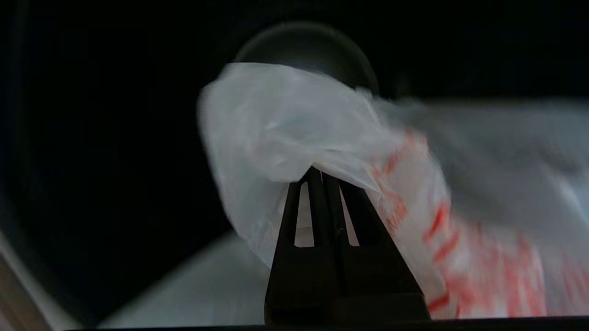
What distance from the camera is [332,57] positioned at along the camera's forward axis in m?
0.337
